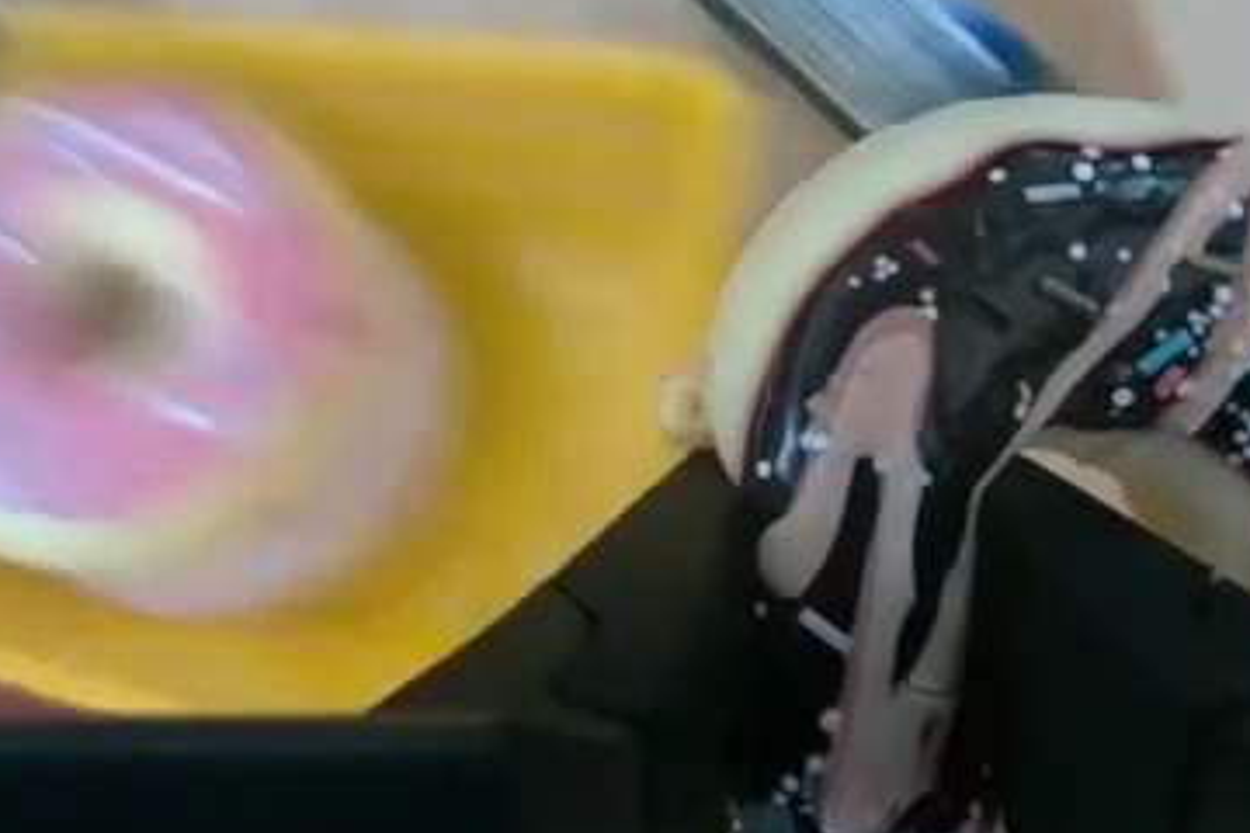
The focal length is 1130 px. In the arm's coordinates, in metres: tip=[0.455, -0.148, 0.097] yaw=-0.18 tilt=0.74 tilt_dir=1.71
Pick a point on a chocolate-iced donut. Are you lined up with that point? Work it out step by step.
Chocolate-iced donut: at (1071, 272)
Spot straight below the gripper: (854, 485)
Offset right in the picture ~ 0.022 m
Offset up in the picture ~ 0.012 m
Picture right, in the arm's axes = (cos(yaw), sin(yaw)) = (cos(-0.18), sin(-0.18)) = (0.984, -0.179)
Picture up, in the arm's axes = (-sin(yaw), cos(yaw)) = (0.179, 0.984)
Move = offset right * picture right + offset up * picture up = 0.022 * (0.984, -0.179) + 0.012 * (0.179, 0.984) = (0.024, 0.008) m
Target = tip + move = (0.455, -0.148) + (0.024, 0.008) = (0.479, -0.140) m
Length of the move = sqrt(0.024**2 + 0.008**2) = 0.025 m
Lined up (within 0.02 m)? 0.025 >= 0.02, so no
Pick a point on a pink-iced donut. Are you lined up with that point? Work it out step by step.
Pink-iced donut: at (154, 348)
Spot straight below the gripper: (854, 485)
Offset right in the picture ~ -0.120 m
Offset up in the picture ~ 0.033 m
Picture right, in the arm's axes = (cos(yaw), sin(yaw)) = (cos(-0.18), sin(-0.18)) = (0.984, -0.179)
Picture up, in the arm's axes = (-sin(yaw), cos(yaw)) = (0.179, 0.984)
Move = offset right * picture right + offset up * picture up = -0.120 * (0.984, -0.179) + 0.033 * (0.179, 0.984) = (-0.112, 0.054) m
Target = tip + move = (0.455, -0.148) + (-0.112, 0.054) = (0.343, -0.094) m
Length of the move = sqrt((-0.112)**2 + 0.054**2) = 0.124 m
Lined up (within 0.02 m)? 0.124 >= 0.02, so no
